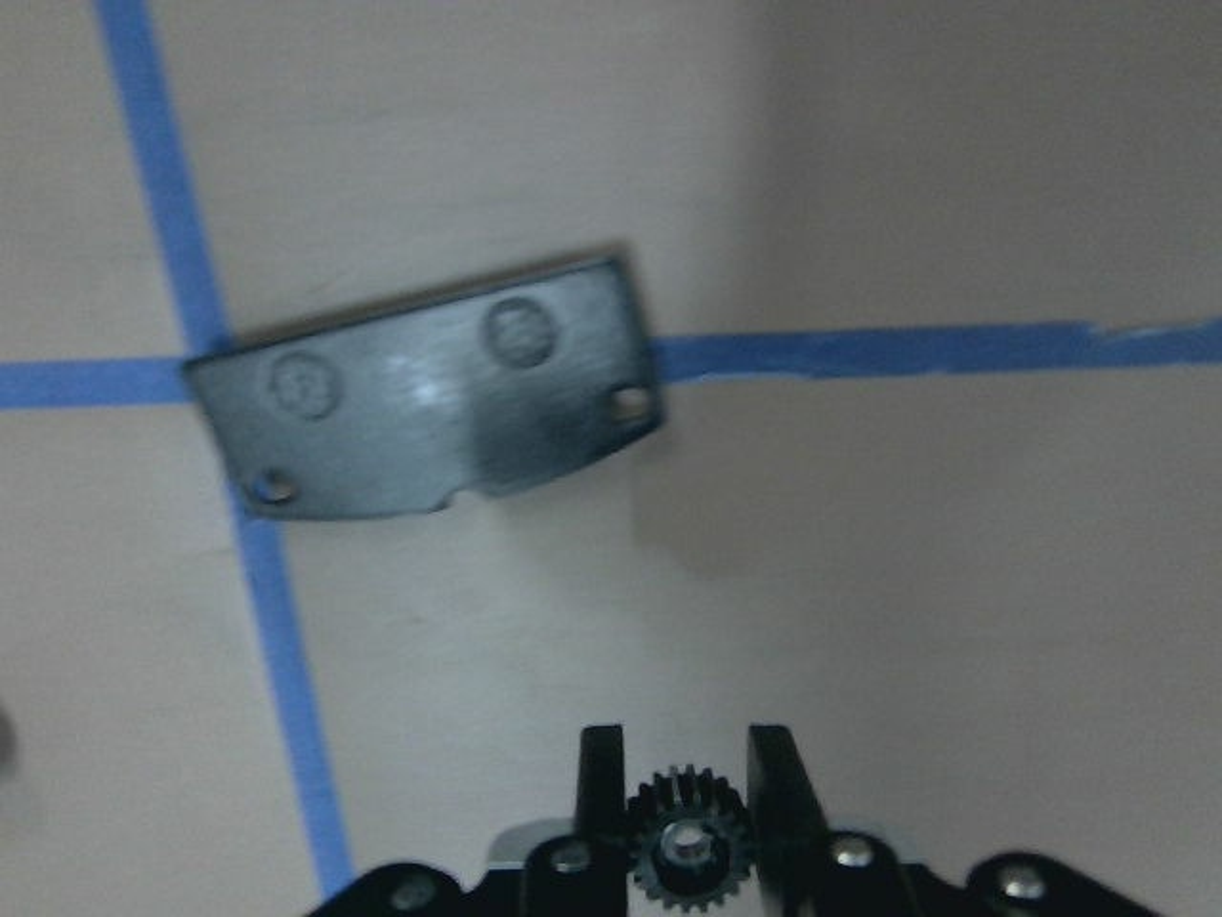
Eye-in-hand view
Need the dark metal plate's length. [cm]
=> 8.8
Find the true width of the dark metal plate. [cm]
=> 4.0
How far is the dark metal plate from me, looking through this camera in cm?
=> 17.2
